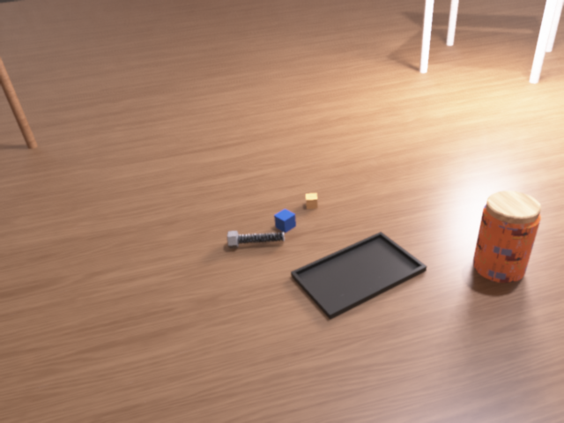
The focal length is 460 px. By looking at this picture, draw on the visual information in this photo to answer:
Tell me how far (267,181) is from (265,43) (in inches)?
52.91

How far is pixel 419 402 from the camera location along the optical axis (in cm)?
63.1

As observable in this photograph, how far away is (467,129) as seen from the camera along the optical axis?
131.0 centimetres

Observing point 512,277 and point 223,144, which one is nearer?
point 512,277

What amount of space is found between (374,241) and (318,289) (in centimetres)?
17.4

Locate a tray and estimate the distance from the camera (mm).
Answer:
(357, 274), 847 mm

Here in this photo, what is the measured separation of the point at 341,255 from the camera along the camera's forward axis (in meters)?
0.896

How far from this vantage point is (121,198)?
114.8 centimetres

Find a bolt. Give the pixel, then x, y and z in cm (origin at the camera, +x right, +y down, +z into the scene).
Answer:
(251, 238), at (-6.2, 5.4, 93.4)

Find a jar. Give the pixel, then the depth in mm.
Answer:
(506, 236), 745 mm

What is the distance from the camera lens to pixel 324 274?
2.802 ft

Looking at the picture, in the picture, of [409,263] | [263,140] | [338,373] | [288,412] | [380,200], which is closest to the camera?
[288,412]

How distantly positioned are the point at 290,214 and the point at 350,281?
21.3 cm

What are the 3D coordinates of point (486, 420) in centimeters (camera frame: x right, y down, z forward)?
(26.7, 27.3, 60.2)

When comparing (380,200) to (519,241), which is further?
(380,200)

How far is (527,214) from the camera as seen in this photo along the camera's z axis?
0.727 meters

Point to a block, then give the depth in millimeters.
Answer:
(285, 220), 958 millimeters

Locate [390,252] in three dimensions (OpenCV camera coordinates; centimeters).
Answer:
(21.0, 7.9, 89.0)

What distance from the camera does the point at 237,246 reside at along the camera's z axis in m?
0.936

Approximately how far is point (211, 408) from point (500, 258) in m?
0.519

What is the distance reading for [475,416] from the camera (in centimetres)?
60.8
